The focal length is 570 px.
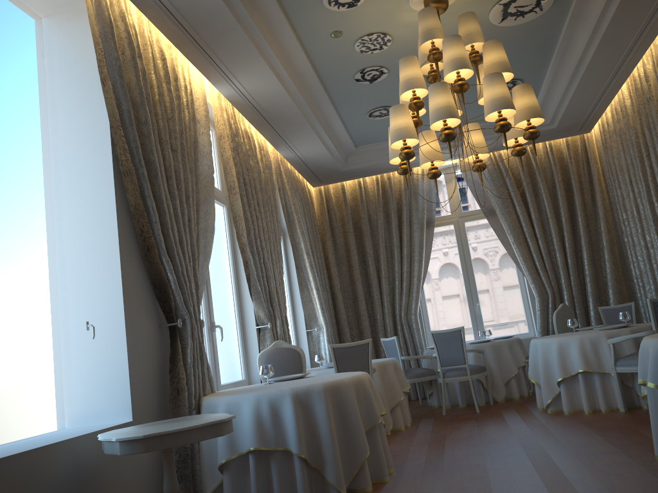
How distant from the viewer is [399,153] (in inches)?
216

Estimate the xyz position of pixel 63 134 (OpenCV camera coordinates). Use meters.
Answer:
(-2.09, -0.88, 4.49)

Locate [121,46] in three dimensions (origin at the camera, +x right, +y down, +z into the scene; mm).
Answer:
(-1694, -1636, 4658)

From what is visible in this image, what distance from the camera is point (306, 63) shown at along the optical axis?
21.2ft

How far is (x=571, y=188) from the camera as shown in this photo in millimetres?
9934

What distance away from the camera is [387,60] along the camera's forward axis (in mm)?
6793

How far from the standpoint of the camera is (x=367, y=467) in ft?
14.0

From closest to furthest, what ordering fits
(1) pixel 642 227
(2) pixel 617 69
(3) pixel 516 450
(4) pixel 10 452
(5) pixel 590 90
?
(4) pixel 10 452, (3) pixel 516 450, (2) pixel 617 69, (5) pixel 590 90, (1) pixel 642 227

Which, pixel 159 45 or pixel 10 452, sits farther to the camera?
pixel 159 45

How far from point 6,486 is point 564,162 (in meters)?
9.57

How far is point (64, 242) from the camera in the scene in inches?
171

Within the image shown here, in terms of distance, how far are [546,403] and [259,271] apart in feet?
12.0

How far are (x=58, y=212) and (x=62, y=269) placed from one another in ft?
1.50

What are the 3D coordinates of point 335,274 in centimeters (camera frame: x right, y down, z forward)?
(12, 51, 1033)

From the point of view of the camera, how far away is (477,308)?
401 inches

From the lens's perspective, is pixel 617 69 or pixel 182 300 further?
pixel 617 69

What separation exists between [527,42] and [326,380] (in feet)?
16.1

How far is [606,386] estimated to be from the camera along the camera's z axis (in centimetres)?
613

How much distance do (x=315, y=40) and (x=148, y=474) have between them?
451 cm

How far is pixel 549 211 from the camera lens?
9710 millimetres

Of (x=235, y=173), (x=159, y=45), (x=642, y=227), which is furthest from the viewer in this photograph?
(x=642, y=227)

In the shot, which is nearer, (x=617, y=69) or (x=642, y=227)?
(x=617, y=69)

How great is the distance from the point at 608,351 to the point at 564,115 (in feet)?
13.7
